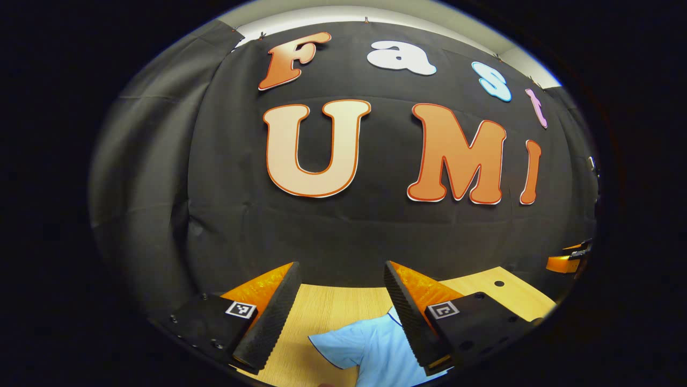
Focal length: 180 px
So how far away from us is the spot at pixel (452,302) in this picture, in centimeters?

6.4 cm.

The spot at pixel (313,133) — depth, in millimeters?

483 mm.

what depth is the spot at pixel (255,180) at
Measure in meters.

0.541 m.

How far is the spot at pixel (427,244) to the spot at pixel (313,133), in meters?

0.555 m.

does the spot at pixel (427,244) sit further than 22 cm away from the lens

Yes.

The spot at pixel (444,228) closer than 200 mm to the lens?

No.

